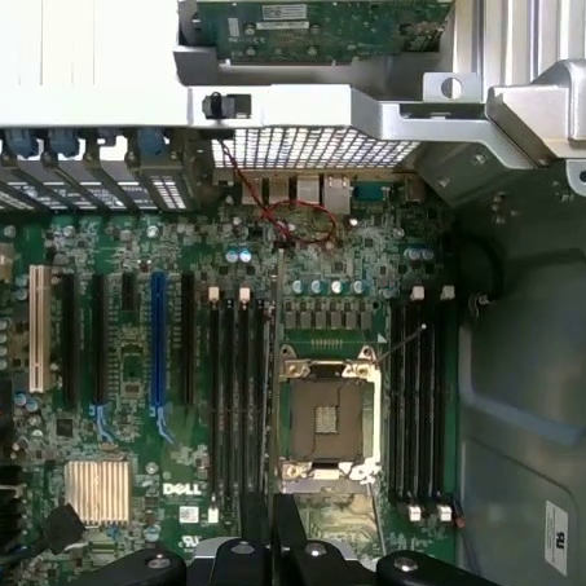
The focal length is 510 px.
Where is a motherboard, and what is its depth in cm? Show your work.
Pixel: (194, 361)
Opposite edges: (13, 408), (456, 364)
Size in pixels = sqrt((456 - 13)**2 + (408 - 364)**2) = 445 px
Real size ~ 30.9 cm
Distance from the camera = focal length * real size / size in pixels = 510 * 30.9 / 445 = 35.4 cm
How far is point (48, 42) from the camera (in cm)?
37.3
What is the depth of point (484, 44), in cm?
37.3
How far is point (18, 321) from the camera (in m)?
0.356
